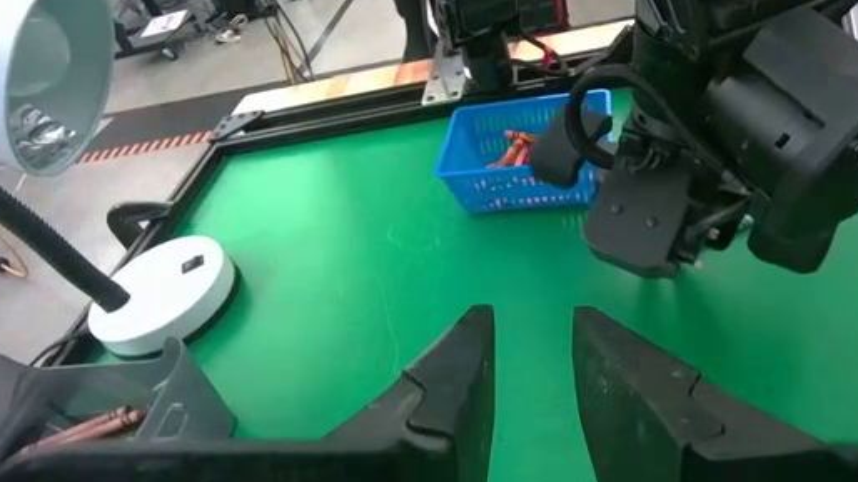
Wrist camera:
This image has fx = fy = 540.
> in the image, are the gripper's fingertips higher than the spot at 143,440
Yes.
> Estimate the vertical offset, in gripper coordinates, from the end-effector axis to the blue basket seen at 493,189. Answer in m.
down 0.069
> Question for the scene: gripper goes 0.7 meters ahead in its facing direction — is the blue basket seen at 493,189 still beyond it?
No.
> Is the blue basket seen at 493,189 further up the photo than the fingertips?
Yes.
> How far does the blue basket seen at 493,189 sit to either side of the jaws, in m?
left 0.005
